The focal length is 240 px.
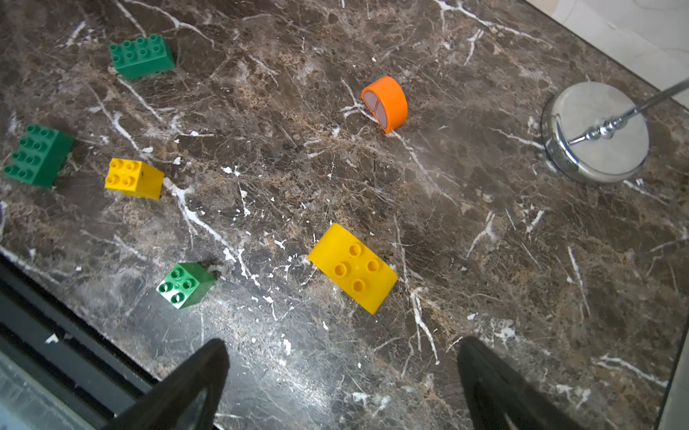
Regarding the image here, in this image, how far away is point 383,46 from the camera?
35.7 cm

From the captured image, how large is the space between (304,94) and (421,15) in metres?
0.221

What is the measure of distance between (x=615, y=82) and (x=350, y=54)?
0.423 m

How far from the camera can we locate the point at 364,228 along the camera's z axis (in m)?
0.308

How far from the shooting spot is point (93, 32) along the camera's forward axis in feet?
1.064

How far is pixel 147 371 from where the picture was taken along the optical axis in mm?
265

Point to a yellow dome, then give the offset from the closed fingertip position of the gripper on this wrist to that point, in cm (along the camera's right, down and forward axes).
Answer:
(352, 268), offset (0.6, -1.5, 7.1)

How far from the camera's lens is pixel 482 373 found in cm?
8.0

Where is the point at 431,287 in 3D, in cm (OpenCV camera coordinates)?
(11.0, 8.7, 30.2)

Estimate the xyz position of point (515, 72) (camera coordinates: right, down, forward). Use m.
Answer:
(0.263, -0.202, 0.368)

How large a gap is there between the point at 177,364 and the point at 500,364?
32.2 cm

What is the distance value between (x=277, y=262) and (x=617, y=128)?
478 mm

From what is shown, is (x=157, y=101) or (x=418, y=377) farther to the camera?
(x=157, y=101)

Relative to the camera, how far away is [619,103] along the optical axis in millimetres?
347

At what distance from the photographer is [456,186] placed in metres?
0.328

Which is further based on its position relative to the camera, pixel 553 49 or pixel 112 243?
pixel 553 49

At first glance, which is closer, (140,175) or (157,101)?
(140,175)

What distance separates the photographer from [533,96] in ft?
1.189
